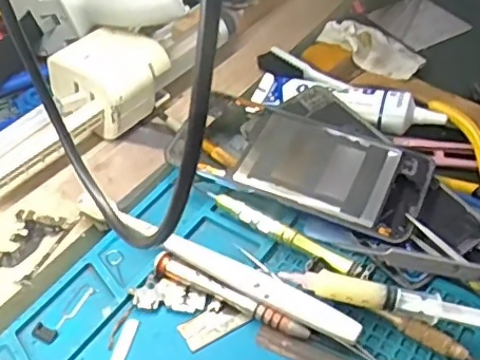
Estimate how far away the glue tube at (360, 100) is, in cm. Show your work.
Edges: (253, 92), (447, 120)
Physical size ≈ 14.2 cm
Size in the image = √((447 - 253)² + (120 - 92)²) = 196 px
Focal length ≈ 600 px
Depth = focal length · physical size / size in the image = 600 · 14.2 / 196 = 43.5 cm
